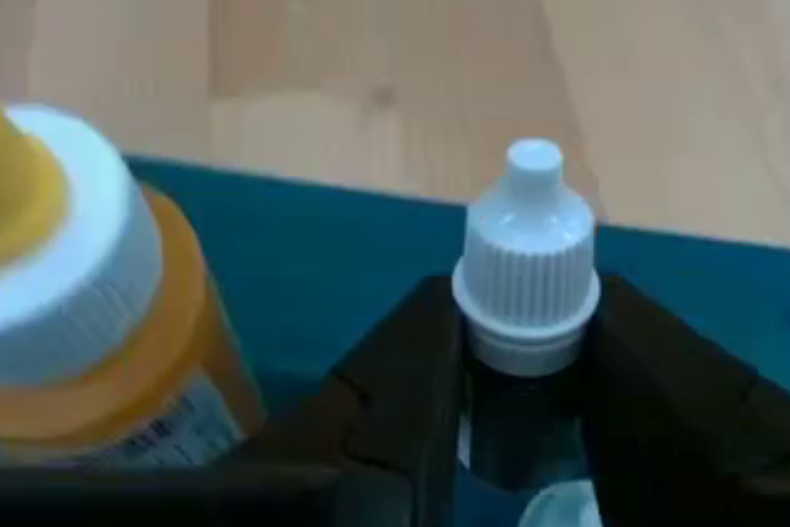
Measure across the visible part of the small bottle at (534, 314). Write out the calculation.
Actual size ≈ 1.4 cm
Edges: (465, 314), (590, 314)
Size in the image = 590 − 465 = 125 px
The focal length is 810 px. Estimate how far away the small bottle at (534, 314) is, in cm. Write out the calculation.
Distance = focal length × actual size ÷ size in the image = 810 × 1.4 ÷ 125 = 9.1 cm
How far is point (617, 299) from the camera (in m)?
0.096
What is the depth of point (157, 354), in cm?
8.5
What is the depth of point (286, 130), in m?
0.208
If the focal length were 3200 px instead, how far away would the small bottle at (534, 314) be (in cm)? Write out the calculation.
Distance = focal length × actual size ÷ size in the image = 3200 × 1.4 ÷ 125 = 35.8 cm
